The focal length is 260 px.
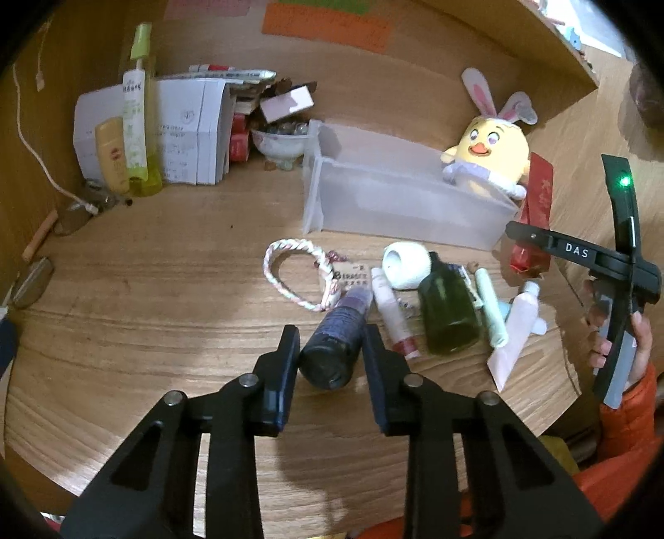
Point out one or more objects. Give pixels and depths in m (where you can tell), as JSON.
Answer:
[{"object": "braided bracelet", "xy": [290, 277]}, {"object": "green bottle", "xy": [448, 311], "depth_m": 0.160}, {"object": "white tape roll", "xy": [404, 263], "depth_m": 0.195}, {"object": "dark purple bottle", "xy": [336, 336], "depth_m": 0.110}]

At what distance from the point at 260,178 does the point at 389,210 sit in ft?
0.590

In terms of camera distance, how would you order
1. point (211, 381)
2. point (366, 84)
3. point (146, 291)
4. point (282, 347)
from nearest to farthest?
point (282, 347)
point (211, 381)
point (146, 291)
point (366, 84)

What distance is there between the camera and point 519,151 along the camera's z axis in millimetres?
321

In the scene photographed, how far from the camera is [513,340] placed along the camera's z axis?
6.41 inches

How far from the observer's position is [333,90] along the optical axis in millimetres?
367

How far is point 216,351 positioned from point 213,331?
1.5 centimetres

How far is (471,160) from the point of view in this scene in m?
0.376

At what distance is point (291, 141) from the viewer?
0.331 m

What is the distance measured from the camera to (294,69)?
0.330m

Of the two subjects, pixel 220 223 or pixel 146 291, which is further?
pixel 220 223

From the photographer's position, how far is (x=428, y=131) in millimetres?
436

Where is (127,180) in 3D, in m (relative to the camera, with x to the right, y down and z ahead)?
(-0.274, -0.119, 0.246)

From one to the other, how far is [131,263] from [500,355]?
0.321 meters

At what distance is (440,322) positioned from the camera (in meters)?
0.159

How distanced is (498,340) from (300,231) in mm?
205

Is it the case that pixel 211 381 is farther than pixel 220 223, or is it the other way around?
pixel 220 223

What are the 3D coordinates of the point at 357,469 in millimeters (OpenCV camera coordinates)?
(15, 114, 111)
